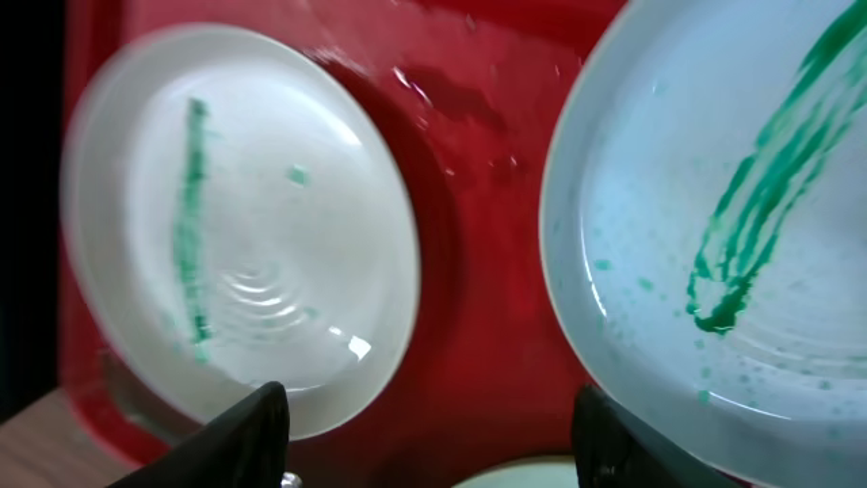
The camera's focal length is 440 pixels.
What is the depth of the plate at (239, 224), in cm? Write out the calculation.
Physical size ~ 18.7 cm
Edge pixels: (162, 31), (319, 432)
Size in the image = sqrt((319 - 162)**2 + (432 - 31)**2) = 431 px
Distance = focal length * physical size / size in the image = 440 * 18.7 / 431 = 19.1 cm
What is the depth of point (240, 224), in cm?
20.6
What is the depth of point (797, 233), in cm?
13.6
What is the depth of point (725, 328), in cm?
15.1
